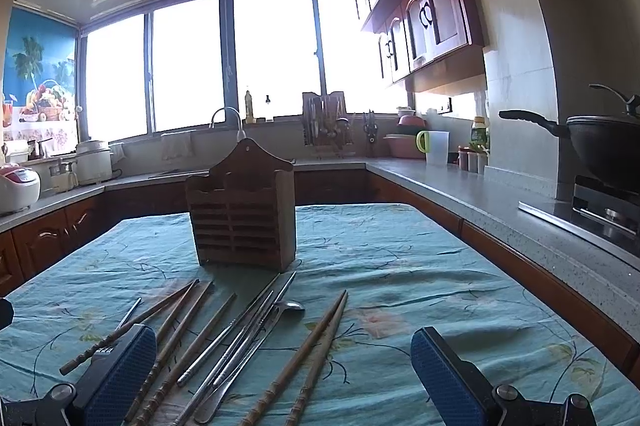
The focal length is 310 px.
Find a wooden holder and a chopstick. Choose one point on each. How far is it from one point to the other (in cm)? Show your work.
Wooden holder: at (240, 208), depth ≈ 40.9 cm
Chopstick: at (279, 385), depth ≈ 21.1 cm
Offset across the image ≈ 16.0 cm
Depth offset = 40.9 − 21.1 = 19.8 cm
Total distance = √(offset across the image² + depth offset²) = √(16.0² + 19.8²) = 25.5 cm
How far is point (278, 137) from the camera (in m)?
1.873
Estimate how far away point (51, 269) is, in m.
0.473
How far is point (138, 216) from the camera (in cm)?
155.1
